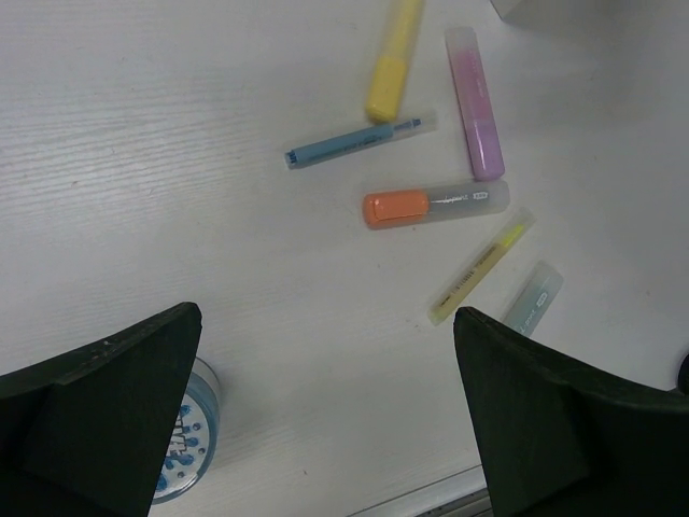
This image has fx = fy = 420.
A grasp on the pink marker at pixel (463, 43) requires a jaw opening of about 2 cm.
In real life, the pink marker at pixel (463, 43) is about 12 cm long.
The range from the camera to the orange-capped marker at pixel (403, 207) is 30 cm.
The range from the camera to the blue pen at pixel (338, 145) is 29 cm.
